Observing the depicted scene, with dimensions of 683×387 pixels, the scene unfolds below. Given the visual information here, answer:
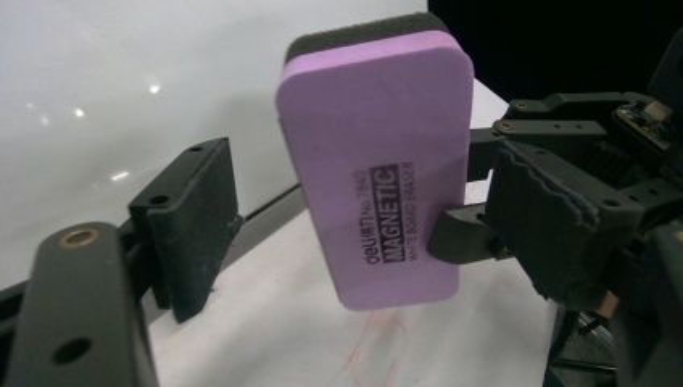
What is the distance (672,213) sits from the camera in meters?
0.127

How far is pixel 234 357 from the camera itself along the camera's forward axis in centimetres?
16.4

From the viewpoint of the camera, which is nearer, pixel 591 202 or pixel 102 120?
pixel 591 202

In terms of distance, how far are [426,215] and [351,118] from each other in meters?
0.045

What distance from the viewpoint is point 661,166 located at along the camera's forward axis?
135 mm

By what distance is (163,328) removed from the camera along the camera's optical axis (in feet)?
0.522

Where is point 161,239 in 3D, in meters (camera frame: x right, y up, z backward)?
(-0.034, -0.009, -0.066)

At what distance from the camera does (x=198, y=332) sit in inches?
6.44

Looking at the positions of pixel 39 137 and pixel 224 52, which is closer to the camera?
pixel 39 137

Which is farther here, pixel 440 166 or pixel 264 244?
pixel 264 244

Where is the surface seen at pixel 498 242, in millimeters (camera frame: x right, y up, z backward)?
(52, -16, -115)

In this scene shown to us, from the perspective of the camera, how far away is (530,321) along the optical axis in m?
0.257

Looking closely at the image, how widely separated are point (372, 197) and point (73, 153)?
10.1cm

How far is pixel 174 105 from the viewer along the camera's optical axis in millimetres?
140

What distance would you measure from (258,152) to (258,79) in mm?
35

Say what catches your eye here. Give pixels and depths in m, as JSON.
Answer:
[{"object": "eraser", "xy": [379, 128], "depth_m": 0.090}]

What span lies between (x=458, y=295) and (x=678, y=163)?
14.5cm

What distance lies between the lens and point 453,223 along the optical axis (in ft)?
0.361
